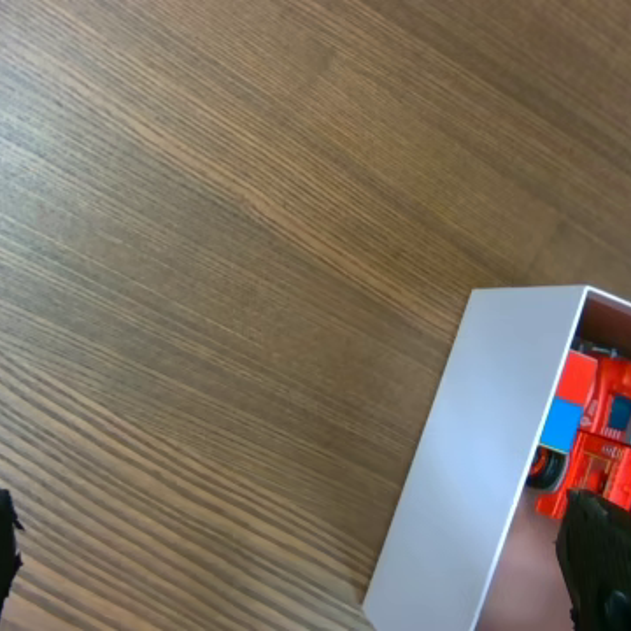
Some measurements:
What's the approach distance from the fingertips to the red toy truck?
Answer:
Around 15.3 centimetres to go.
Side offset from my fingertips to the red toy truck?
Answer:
Something like 16.3 centimetres right.
